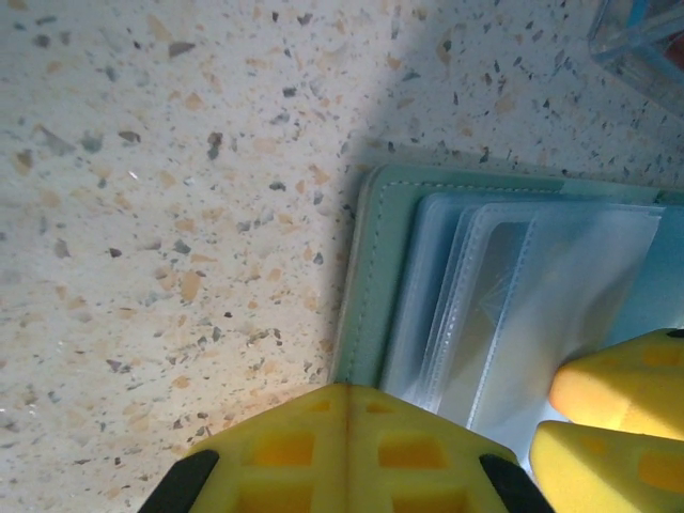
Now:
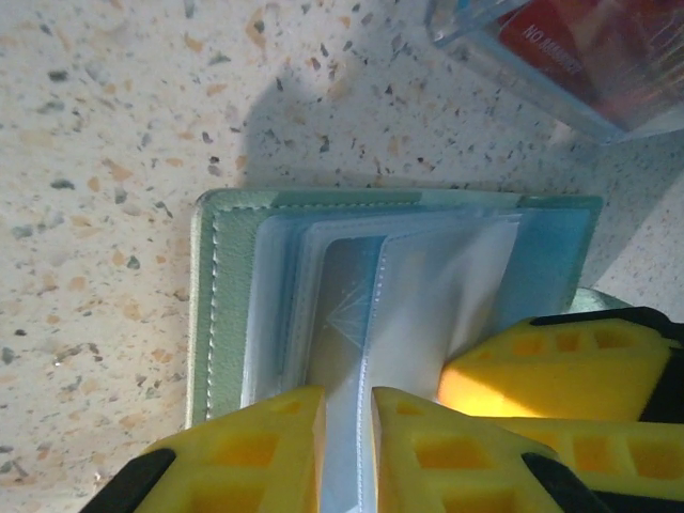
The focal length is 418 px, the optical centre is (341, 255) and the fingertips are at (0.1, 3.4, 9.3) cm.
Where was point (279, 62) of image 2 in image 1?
[458, 78]
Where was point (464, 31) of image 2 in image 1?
[630, 46]
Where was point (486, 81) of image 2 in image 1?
[636, 94]
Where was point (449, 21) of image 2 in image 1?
[612, 36]
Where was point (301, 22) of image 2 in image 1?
[482, 41]
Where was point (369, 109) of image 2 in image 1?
[527, 122]
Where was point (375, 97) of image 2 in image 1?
[534, 111]
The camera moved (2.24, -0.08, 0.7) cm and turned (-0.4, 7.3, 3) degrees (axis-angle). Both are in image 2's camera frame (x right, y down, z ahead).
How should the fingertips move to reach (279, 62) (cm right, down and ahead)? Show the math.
Match in image 1: (458, 78)
Lens distortion: small
Without the rotation = (458, 78) rotated by (0.4, -7.3, -3) degrees = (393, 75)
Shift in x = 393 - 279 = 114 px
Pixels from centre = 393 - 341 = 52 px
Depth = (focal length · move right - pixels from centre · move ahead) / shift = (418 · 2.24 - 52 · 0.7) / 114 = (936.32 - 36.4) / 114 = 899.92 / 114 = 7.9 cm
Right of the camera = (x - centre x) · depth / focal length = (279 - 341) · 7.9 / 418 = -1.2 cm
Down from the camera = (y - centre y) · depth / focal length = (62 - 255) · 7.9 / 418 = -3.6 cm
From the fingertips = (right, down, depth) - fingertips = (-1.2, -3.6, 7.9) - (0.1, 3.4, 9.3) = (-1.3, -7.0, -1.4) cm
Would closing now pinch that exact spot? no
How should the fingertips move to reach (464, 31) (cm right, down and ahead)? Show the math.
Match in image 1: (630, 46)
Lens distortion: small
Without the rotation = (630, 46) rotated by (0.4, -7.3, -3) degrees = (548, 45)
Shift in x = 548 - 464 = 84 px
Pixels from centre = 548 - 341 = 207 px
Depth = (focal length · move right - pixels from centre · move ahead) / shift = (418 · 2.24 - 207 · 0.7) / 84 = (936.32 - 144.9) / 84 = 791.42 / 84 = 9.4 cm
Right of the camera = (x - centre x) · depth / focal length = (464 - 341) · 9.4 / 418 = 2.8 cm
Down from the camera = (y - centre y) · depth / focal length = (31 - 255) · 9.4 / 418 = -5.0 cm
From the fingertips = (right, down, depth) - fingertips = (2.8, -5.0, 9.4) - (0.1, 3.4, 9.3) = (2.7, -8.4, 0.1) cm
Would closing now pinch that exact spot? no
